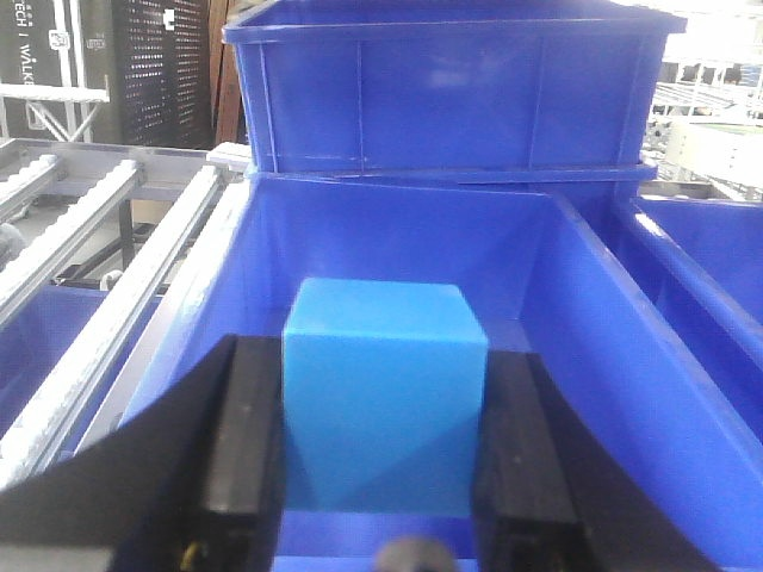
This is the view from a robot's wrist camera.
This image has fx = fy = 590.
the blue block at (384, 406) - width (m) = 0.03
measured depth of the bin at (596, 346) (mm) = 510
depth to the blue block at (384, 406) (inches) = 4
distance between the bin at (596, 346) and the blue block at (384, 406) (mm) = 454
